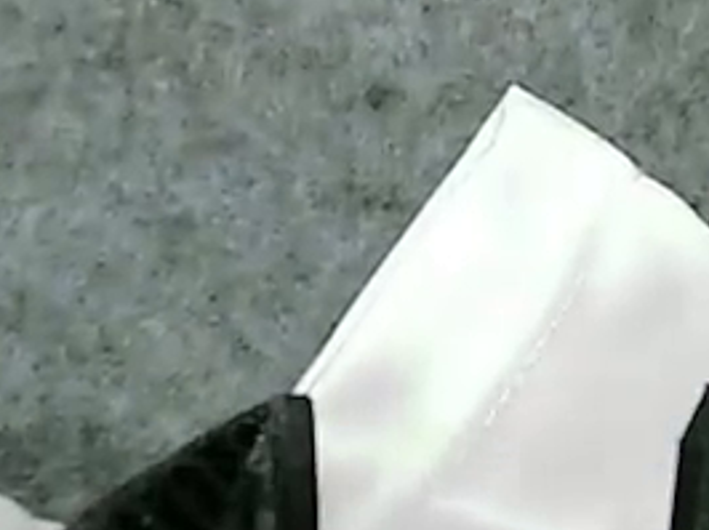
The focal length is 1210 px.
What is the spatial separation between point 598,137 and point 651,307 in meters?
0.026

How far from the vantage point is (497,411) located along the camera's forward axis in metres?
0.141

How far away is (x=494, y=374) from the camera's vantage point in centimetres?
14.1

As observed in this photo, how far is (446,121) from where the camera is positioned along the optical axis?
156mm

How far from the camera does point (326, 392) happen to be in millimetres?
142

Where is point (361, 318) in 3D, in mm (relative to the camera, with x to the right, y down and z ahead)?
(1, 7, 148)

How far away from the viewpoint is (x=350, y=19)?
15.5 centimetres

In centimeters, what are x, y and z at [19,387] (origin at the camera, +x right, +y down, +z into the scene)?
(-4.0, 1.5, 14.6)

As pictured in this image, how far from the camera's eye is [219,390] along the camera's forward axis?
0.150 metres

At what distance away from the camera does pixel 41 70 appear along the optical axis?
0.148 metres

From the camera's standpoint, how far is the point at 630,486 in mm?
145

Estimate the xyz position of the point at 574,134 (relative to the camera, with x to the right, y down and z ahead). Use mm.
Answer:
(28, -17, 154)

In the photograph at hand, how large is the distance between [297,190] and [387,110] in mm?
16

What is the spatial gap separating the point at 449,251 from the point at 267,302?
23 mm

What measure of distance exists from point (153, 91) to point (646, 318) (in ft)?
0.217

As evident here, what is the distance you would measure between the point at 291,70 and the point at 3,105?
0.036 m

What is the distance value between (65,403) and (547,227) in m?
0.062

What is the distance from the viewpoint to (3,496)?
5.72 inches
